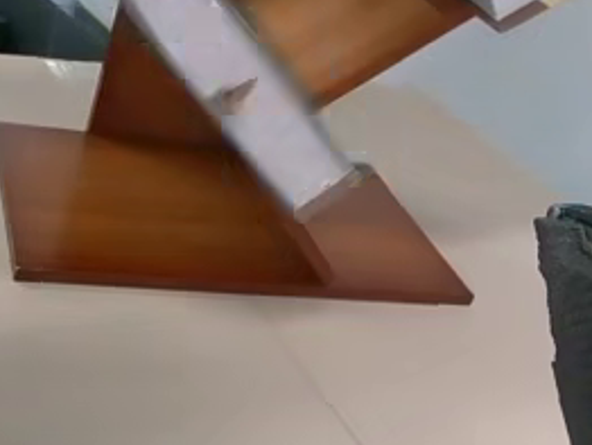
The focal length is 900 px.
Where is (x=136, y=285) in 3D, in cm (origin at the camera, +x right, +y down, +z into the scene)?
(-8.5, 3.3, 46.8)

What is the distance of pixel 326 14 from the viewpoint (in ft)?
1.64

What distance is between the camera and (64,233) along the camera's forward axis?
0.47m

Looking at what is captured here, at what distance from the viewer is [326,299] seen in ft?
1.68

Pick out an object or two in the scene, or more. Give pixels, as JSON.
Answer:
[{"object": "shelf", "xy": [209, 231]}]

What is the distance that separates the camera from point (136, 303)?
0.46 meters

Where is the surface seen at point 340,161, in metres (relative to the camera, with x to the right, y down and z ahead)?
(0.020, -0.029, 0.431)

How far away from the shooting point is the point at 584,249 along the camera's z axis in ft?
0.32

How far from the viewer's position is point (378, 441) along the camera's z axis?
1.391ft

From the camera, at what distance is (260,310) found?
19.14 inches

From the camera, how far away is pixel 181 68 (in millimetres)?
395
